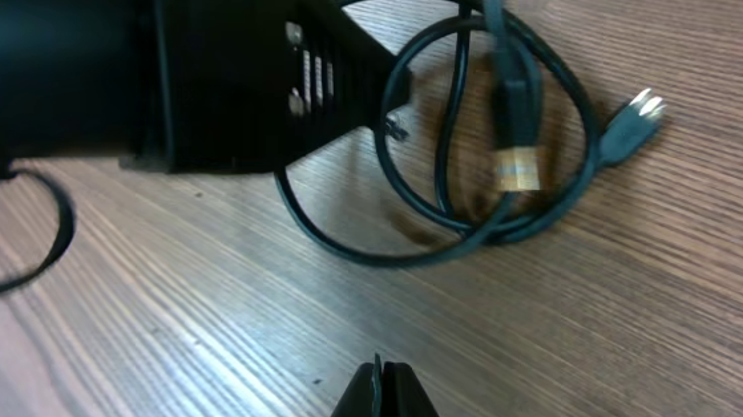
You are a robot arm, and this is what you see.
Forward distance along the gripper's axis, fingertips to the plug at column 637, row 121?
Something like 3.5 inches.
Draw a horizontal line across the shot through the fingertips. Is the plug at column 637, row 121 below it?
No.
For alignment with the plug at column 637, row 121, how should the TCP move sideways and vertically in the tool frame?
Translate 3.6 inches right and 1.6 inches up.
